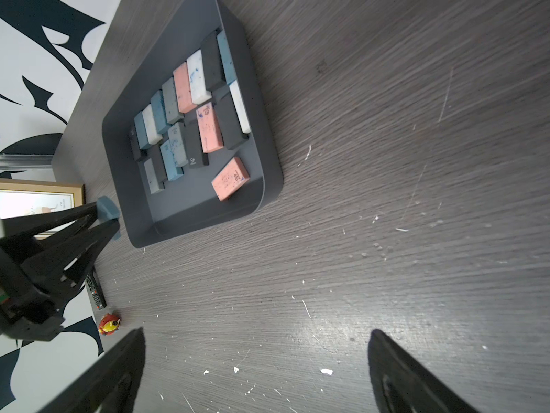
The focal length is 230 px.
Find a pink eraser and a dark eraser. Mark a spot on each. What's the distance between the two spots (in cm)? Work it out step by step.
Pink eraser: at (231, 178), depth ≈ 24.5 cm
Dark eraser: at (234, 138), depth ≈ 23.5 cm
Difference across the image ≈ 3.7 cm
Depth difference = 24.5 − 23.5 = 1.0 cm
Total distance = √(difference across the image² + depth difference²) = √(3.7² + 1.0²) = 3.8 cm
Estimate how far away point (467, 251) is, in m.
0.145
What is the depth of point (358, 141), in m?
0.175
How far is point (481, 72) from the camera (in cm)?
13.0
